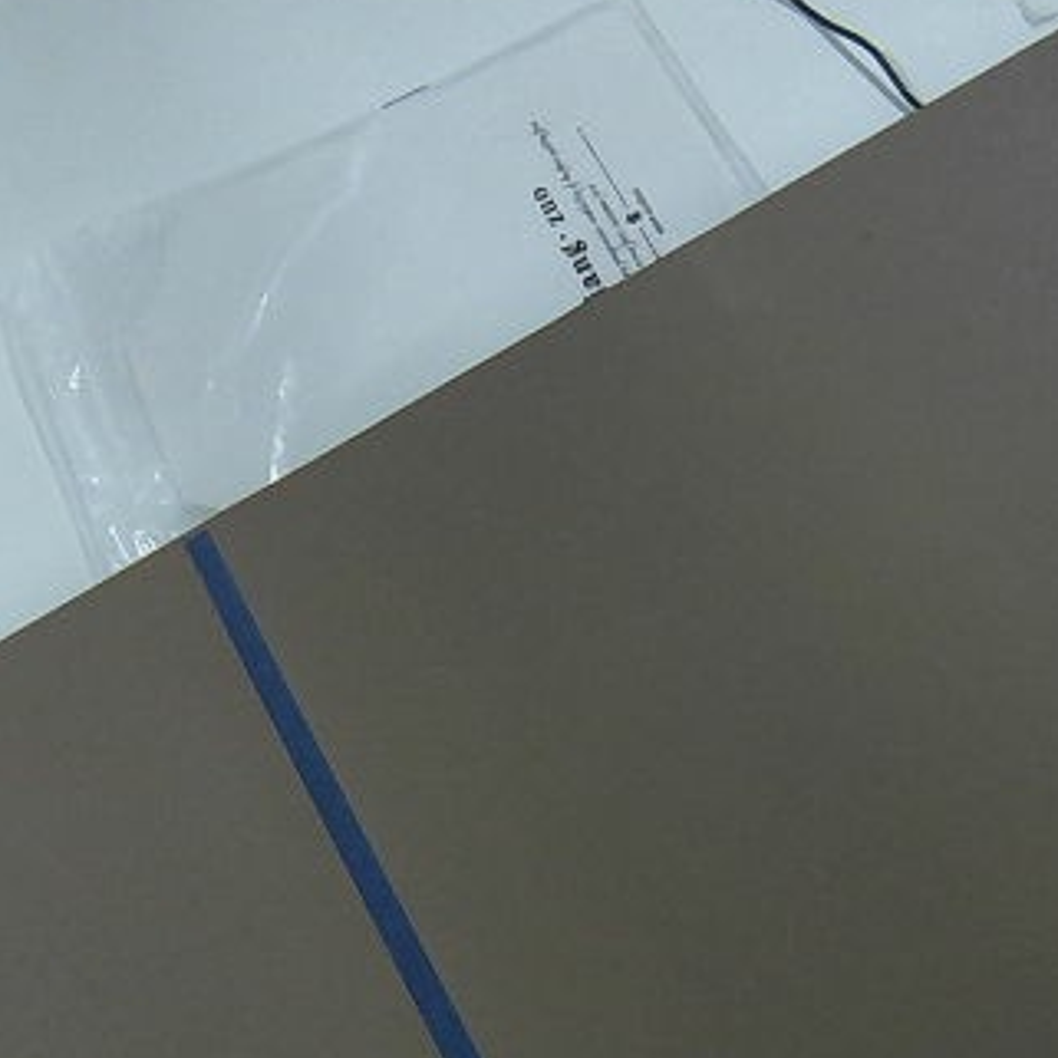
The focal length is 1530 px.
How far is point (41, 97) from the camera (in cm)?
81.0
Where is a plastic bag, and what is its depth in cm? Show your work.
Pixel: (212, 337)
Endpoints: (41, 433), (677, 66)
Apparent size = sqrt((677 - 41)**2 + (433 - 66)**2) = 734 px
Real size ~ 35.2 cm
Depth = focal length * real size / apparent size = 1530 * 35.2 / 734 = 73.4 cm
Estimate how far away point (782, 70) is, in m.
0.741
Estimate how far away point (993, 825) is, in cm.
47.1
